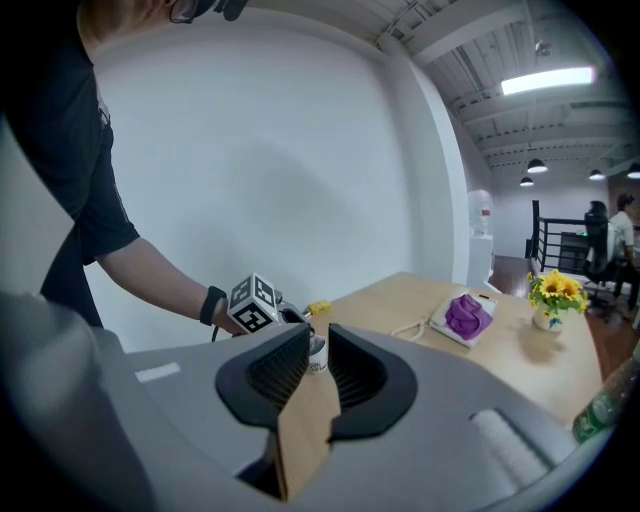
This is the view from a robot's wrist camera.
- Distance (the small white cup at pixel [316, 353], the surface at [200, 243]): 20.7 inches.
- more distant of the surface at [354, 138] / the small white cup at pixel [316, 353]: The surface at [354, 138].
- the surface at [203, 157] z-depth: 16.7 inches.
- the surface at [232, 142] range from camera: 18.2 inches.
- the surface at [257, 307] depth (from camera): 9.1 inches.
- the surface at [336, 276] to the surface at [200, 243] depth separation: 10.1 inches.
- the surface at [289, 180] distance to camera: 22.8 inches.
- the surface at [289, 180]–the surface at [257, 307] distance: 20.6 inches.
